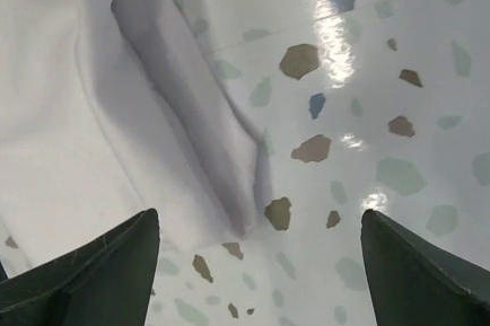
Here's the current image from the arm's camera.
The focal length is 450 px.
Q1. What's the fingertip-to-target distance if the target is the white t-shirt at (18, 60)? Round it.
A1. About 15 centimetres.

